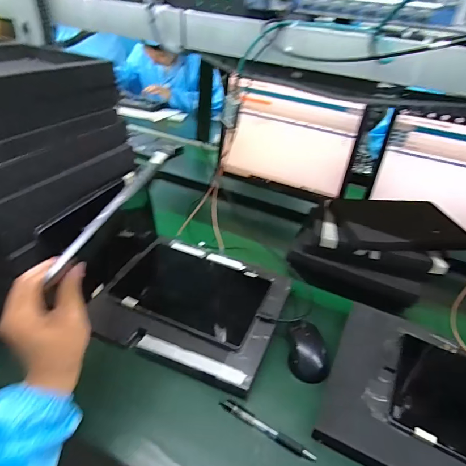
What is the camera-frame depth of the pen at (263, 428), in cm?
47.7
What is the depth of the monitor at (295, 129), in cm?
90.6
